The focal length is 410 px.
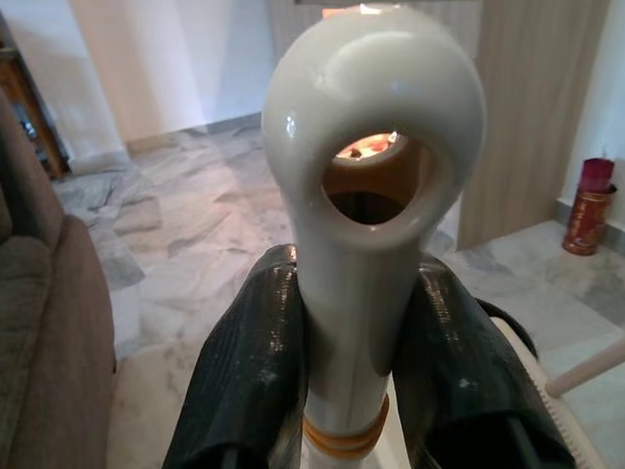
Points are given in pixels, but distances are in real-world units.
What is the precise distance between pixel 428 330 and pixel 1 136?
98.8cm

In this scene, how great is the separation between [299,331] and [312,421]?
3.9 centimetres

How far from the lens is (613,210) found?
1.260 m

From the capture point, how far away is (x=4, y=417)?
464 mm

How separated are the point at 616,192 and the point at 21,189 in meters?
1.522

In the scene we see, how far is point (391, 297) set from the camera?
0.217 feet

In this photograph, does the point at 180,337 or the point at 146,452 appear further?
the point at 180,337

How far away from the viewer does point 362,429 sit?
0.097 metres

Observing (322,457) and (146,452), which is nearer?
(322,457)

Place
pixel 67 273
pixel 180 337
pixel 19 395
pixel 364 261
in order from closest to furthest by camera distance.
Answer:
pixel 364 261 → pixel 19 395 → pixel 67 273 → pixel 180 337

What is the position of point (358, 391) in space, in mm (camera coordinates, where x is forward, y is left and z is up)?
(85, -10, -33)

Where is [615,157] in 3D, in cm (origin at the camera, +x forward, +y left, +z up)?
(121.6, -91.6, 23.4)

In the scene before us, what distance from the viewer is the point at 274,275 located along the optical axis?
7.6 cm

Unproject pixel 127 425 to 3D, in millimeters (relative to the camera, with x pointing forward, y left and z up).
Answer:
(947, 428, -443)

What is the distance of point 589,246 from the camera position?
126.8 centimetres

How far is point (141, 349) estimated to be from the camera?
45.48 inches

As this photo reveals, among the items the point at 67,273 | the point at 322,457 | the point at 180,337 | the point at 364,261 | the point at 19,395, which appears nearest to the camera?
the point at 364,261

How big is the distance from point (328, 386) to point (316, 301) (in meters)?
0.026

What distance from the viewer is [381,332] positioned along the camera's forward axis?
7.1cm

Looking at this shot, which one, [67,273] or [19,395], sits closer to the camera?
[19,395]

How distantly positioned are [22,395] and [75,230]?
0.484m

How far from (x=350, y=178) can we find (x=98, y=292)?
3.203 feet

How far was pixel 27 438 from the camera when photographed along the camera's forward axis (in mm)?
494
